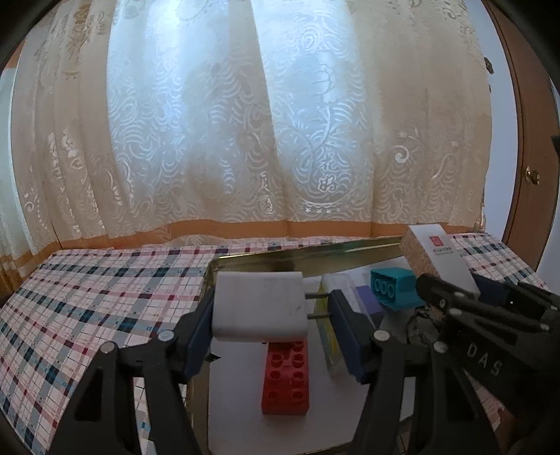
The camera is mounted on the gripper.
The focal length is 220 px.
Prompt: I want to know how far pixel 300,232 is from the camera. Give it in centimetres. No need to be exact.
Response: Around 36 centimetres.

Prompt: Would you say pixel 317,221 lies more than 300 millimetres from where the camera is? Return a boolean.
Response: True

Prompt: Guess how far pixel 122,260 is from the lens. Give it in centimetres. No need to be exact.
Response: I'd estimate 32 centimetres.

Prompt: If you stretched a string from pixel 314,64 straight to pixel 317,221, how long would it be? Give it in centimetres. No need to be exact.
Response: Roughly 25 centimetres.

